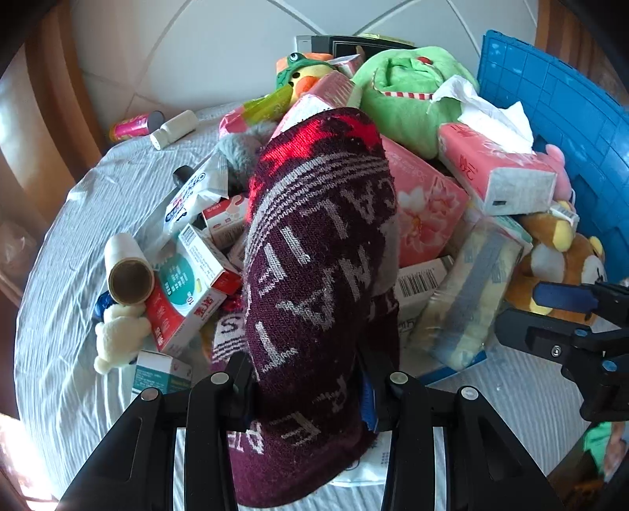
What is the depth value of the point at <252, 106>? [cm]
about 24.1 cm
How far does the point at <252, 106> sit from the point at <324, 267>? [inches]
about 10.4 in
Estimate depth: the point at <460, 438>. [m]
about 0.048 m
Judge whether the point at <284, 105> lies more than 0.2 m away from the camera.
yes
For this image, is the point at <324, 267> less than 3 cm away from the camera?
no
